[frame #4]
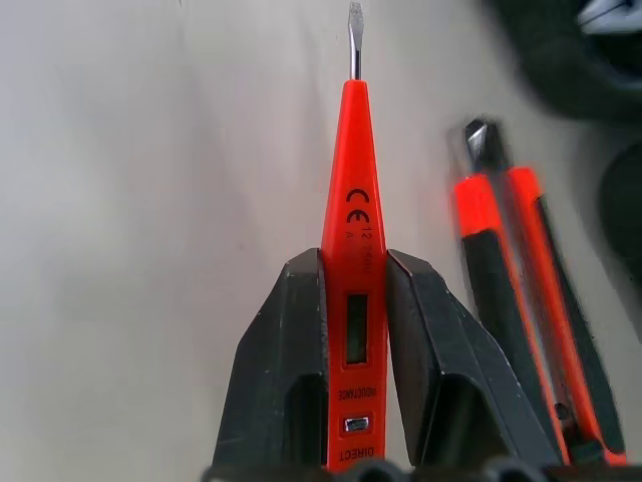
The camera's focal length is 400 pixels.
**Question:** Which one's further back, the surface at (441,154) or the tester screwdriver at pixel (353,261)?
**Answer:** The surface at (441,154).

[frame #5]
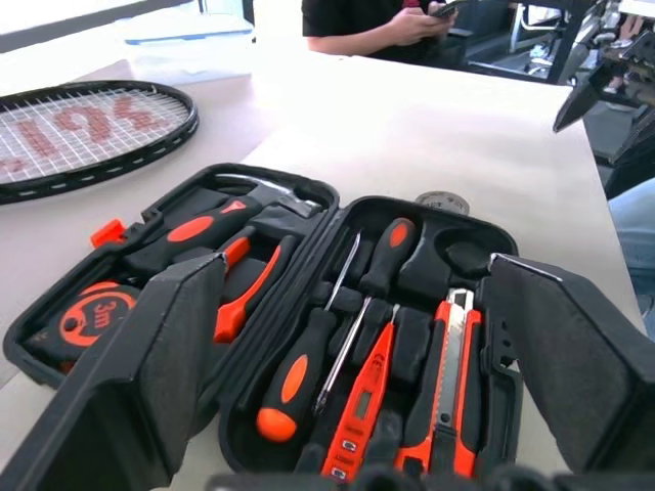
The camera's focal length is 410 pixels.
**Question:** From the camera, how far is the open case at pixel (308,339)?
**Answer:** 245 millimetres.

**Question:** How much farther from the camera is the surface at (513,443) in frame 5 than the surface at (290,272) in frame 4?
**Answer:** 116 millimetres.

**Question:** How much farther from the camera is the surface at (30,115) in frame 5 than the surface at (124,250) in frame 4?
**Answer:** 408 millimetres.

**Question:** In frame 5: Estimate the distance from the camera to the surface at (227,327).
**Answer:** 246 millimetres.

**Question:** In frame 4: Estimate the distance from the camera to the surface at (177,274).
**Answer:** 114 millimetres.

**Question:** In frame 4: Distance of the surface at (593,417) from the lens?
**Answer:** 123 millimetres.

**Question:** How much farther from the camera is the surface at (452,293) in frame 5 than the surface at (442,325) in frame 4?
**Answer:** 219 millimetres.

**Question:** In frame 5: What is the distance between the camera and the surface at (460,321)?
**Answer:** 264 millimetres.

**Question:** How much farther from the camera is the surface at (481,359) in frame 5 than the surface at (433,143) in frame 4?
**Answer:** 104 millimetres.

